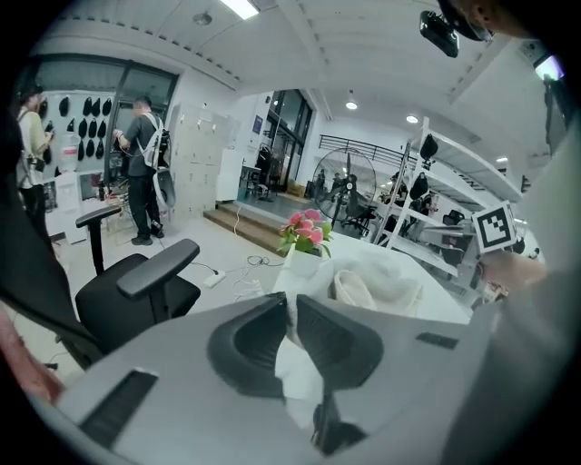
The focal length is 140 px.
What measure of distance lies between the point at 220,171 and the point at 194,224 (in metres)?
1.090

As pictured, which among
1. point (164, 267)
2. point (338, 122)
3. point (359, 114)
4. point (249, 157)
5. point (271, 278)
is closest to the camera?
point (164, 267)

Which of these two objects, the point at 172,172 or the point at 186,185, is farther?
the point at 186,185

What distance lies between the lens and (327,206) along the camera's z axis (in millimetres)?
1435

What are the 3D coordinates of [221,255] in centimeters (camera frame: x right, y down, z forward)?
(-78.7, 30.5, 148.4)

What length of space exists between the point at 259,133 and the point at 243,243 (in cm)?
309.8

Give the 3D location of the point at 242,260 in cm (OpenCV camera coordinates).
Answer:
(-54.0, 35.4, 151.1)

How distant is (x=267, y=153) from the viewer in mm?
3564

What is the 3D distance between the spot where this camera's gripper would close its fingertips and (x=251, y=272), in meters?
1.384

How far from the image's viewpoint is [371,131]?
5361mm

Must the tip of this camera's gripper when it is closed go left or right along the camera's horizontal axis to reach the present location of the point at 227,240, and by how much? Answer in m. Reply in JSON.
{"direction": "left", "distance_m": 0.880}

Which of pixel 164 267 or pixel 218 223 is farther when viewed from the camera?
pixel 218 223

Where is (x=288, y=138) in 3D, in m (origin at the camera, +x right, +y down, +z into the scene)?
(-0.061, -3.600, 4.837)

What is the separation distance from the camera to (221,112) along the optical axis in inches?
80.86

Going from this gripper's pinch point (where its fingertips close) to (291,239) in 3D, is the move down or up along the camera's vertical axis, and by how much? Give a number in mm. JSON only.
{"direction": "up", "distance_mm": 33}

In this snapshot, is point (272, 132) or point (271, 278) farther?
point (272, 132)

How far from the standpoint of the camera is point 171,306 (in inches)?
14.78

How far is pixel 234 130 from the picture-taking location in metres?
2.336

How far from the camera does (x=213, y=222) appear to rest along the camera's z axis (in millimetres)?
2217

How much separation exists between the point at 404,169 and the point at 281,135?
4444mm

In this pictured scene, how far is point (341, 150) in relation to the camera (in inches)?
48.24

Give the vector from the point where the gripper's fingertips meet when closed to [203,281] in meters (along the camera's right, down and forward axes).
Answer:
(-0.780, 0.419, 0.961)

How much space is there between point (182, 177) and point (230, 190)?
100.1 cm

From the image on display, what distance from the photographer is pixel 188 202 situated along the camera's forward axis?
1982 mm

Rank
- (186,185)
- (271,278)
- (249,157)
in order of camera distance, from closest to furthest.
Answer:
(271,278) < (186,185) < (249,157)

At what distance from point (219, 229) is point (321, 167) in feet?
5.729

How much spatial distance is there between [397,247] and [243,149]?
3.572m
